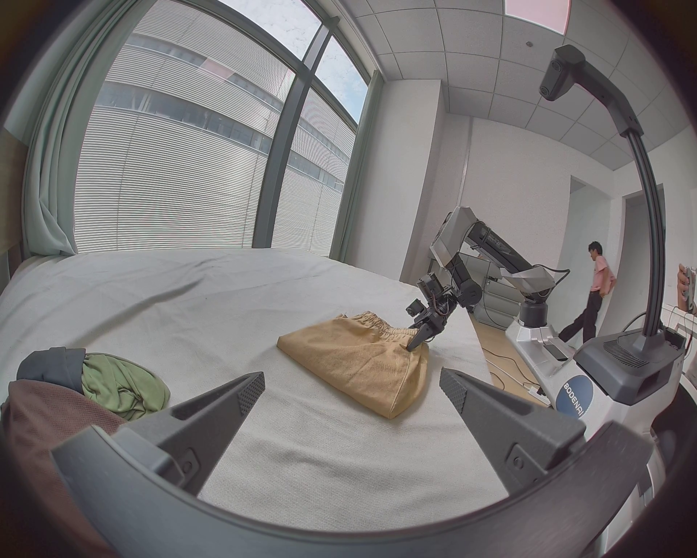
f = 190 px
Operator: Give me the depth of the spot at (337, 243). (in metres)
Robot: 2.184 metres.
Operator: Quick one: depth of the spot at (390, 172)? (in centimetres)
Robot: 201.6 centimetres.
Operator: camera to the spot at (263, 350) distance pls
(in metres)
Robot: 0.328 metres.
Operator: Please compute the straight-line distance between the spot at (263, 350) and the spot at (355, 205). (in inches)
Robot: 84.9 inches.
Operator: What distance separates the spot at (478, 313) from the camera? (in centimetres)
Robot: 221.8 centimetres.
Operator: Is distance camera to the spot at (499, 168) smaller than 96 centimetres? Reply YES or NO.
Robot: NO.
